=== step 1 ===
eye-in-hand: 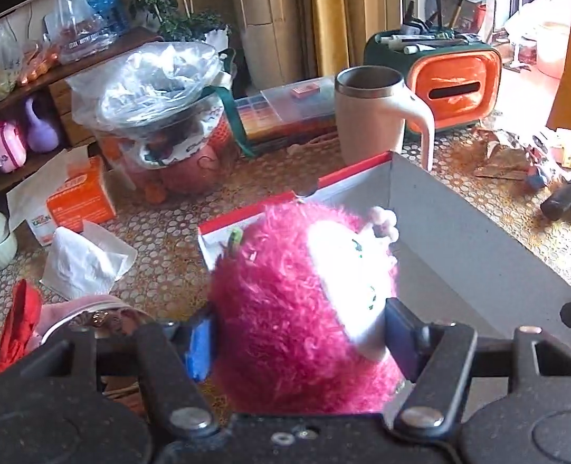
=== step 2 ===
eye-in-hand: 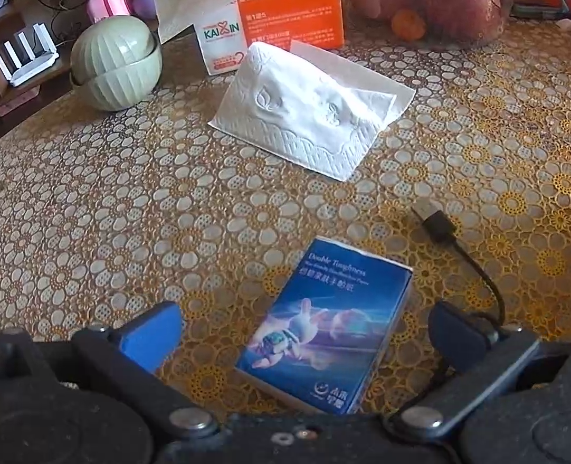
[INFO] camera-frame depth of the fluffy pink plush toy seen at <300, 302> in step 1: 11.8cm
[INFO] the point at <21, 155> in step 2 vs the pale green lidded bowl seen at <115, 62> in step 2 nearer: the pale green lidded bowl seen at <115, 62> in step 2
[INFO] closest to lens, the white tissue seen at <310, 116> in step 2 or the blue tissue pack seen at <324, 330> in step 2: the blue tissue pack
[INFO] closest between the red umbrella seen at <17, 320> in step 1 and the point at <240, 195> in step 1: the red umbrella seen at <17, 320> in step 1
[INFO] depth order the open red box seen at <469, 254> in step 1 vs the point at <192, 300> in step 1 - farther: the point at <192, 300> in step 1
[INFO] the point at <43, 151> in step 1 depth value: 136.6cm
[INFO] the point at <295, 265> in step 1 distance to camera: 12.3cm
